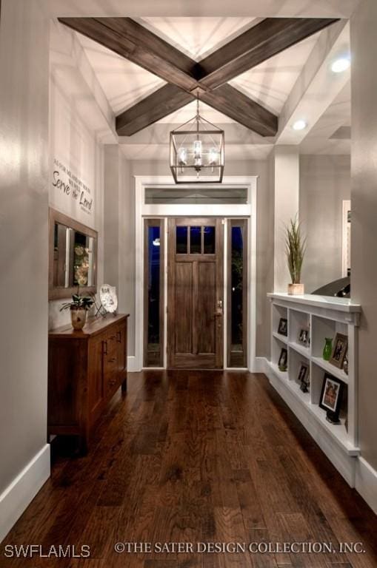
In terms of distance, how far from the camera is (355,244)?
7.73ft

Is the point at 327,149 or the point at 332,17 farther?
the point at 327,149

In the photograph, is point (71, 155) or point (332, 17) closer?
point (332, 17)

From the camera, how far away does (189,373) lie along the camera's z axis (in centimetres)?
509

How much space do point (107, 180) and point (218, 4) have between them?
2.82 metres

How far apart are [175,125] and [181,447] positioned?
3951 millimetres

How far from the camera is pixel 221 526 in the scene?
1.88 metres

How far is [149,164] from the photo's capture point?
206 inches

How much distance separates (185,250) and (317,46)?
2.92 metres

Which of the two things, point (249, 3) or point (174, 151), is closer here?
point (249, 3)

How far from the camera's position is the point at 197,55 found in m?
3.48

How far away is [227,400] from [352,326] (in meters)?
2.00

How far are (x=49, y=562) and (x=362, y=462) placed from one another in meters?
1.77

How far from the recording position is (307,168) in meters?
5.21

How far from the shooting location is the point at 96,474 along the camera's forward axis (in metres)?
2.41

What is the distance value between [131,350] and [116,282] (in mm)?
1050

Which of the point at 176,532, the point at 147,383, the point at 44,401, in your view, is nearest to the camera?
the point at 176,532

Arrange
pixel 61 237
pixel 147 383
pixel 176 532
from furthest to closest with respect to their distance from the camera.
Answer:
pixel 147 383, pixel 61 237, pixel 176 532

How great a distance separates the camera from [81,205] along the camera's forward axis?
13.2 feet

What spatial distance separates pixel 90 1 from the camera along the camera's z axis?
2355 mm

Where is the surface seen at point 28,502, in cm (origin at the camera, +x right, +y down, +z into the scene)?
(-92, 125, 207)

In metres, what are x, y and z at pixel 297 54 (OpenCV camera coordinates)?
(1.02, -2.15, 3.38)

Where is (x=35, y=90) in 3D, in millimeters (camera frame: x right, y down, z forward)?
(-942, -1190, 2223)
